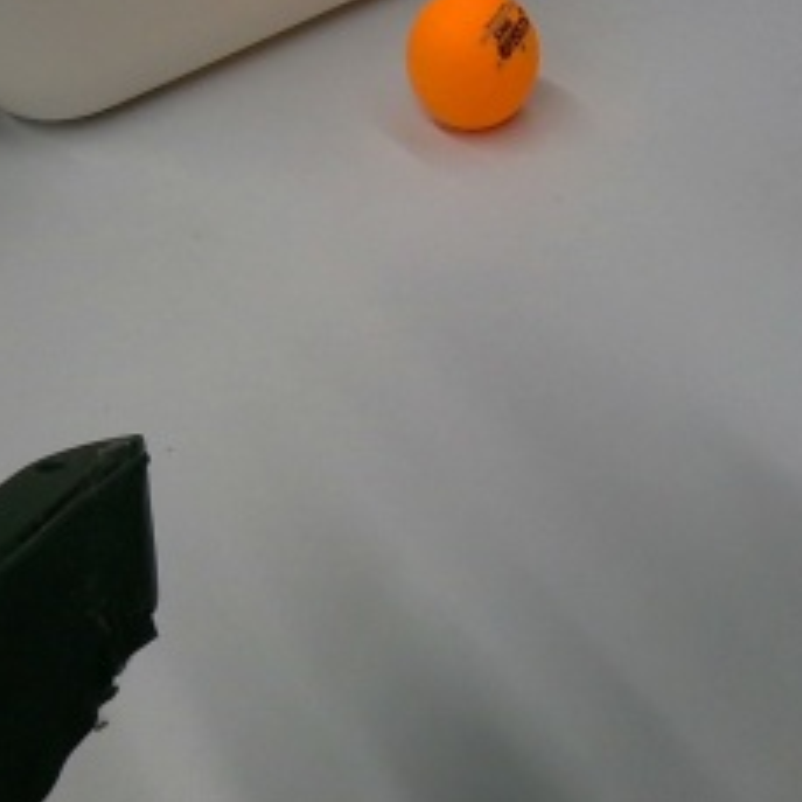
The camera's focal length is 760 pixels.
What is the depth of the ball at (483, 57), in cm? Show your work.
Physical size: about 3.8 cm
Edge pixels: (408, 57), (537, 57)
Size in pixels = 537 - 408 = 129 px
Distance = focal length * physical size / size in pixels = 760 * 3.8 / 129 = 22.4 cm
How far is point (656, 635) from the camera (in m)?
0.14
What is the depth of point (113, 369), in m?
0.20
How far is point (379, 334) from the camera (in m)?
0.20
